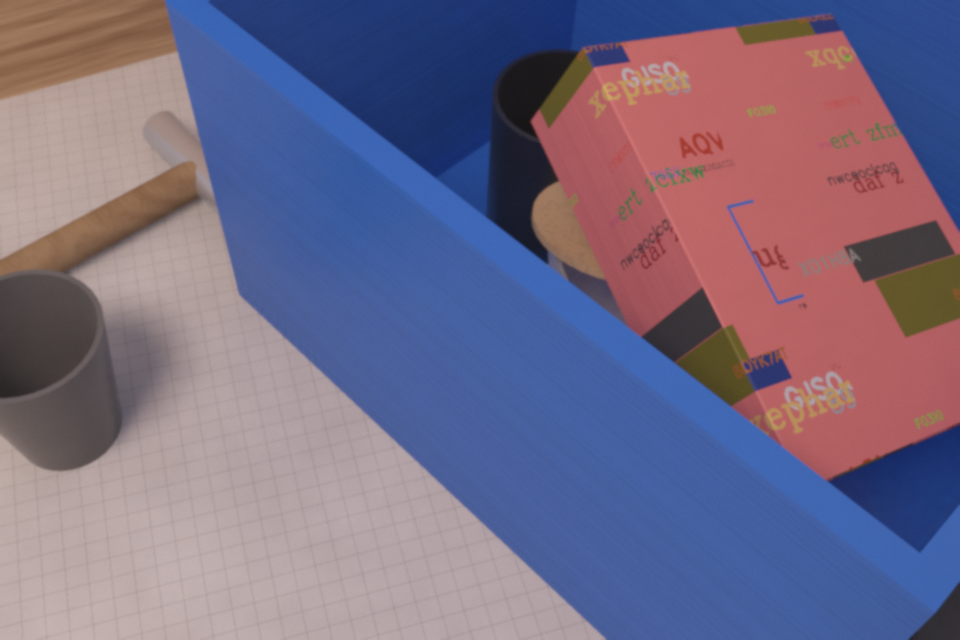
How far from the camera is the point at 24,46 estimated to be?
28.92 inches

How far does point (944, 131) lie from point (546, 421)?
0.287 meters

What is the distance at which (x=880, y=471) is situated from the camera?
1.964 ft

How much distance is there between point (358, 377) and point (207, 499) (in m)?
0.105

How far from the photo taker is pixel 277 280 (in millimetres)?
593

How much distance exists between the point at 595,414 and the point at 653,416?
36mm

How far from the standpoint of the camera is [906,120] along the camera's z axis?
57.9cm

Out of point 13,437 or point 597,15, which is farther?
point 597,15

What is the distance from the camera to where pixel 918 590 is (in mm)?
328

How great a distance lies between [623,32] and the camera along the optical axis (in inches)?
27.57

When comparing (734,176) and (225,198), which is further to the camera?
(225,198)

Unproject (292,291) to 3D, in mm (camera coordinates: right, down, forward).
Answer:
(-103, -16, 585)

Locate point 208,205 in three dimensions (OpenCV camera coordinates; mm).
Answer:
(-176, -74, 691)

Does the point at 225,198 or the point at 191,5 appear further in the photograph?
the point at 225,198

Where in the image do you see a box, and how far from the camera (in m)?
(768,231), 0.450 m

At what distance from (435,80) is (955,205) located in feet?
1.011

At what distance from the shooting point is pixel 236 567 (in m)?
0.557

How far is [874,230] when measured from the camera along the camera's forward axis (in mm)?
474
